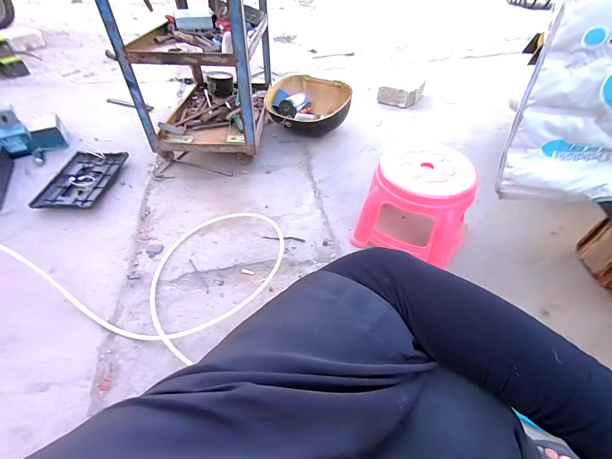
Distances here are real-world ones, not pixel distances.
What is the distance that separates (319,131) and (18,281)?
3.784ft

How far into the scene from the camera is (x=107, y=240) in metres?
0.923

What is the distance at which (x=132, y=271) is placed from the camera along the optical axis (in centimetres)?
85.1

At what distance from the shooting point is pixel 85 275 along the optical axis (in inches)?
32.87

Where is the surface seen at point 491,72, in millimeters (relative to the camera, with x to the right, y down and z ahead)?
(1048, -890, 1662)

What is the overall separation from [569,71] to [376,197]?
0.436m

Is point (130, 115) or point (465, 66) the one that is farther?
point (465, 66)

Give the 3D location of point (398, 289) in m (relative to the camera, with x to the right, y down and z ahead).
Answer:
(0.067, 0.044, 0.214)

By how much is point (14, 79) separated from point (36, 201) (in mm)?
1286

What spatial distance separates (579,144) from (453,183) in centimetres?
23.4

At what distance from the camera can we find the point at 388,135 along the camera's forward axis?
1.320m

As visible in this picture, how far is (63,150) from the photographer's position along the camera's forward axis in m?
1.205

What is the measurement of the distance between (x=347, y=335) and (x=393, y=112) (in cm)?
146.2

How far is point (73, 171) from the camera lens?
109.8cm

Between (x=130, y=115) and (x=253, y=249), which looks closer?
(x=253, y=249)

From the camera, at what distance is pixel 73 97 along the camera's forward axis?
150.8 cm

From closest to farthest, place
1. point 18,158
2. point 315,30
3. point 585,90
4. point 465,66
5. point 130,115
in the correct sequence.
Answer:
point 585,90
point 18,158
point 130,115
point 465,66
point 315,30

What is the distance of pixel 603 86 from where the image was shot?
0.496m

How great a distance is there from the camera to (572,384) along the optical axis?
17.0 centimetres

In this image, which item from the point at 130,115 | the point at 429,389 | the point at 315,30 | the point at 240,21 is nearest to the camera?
the point at 429,389

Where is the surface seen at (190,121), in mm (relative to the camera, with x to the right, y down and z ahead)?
(-482, -450, 1228)

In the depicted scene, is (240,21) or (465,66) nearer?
(240,21)

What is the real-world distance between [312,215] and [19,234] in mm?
939
